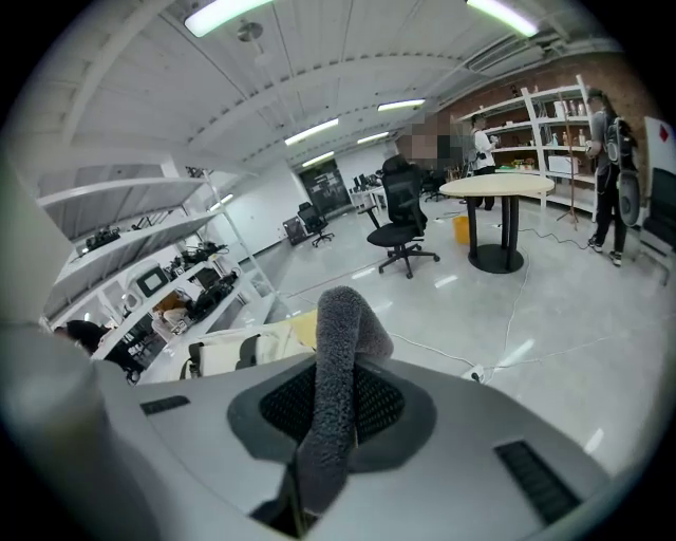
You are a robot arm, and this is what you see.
### So how far away from us is the point at (382, 241) in this picture?
Approximately 145 cm

### Is the point at (354, 262) set back farther from the camera than the point at (243, 213)? Return a boolean.
False

### Give the depth of the point at (415, 253) relative to the camera.
Approximately 165 cm

### Which of the point at (289, 131) and the point at (228, 273) is at the greater distance from the camera?
The point at (289, 131)

### From where this photo was taken, how far away is the point at (268, 347)?
Approximately 22 cm

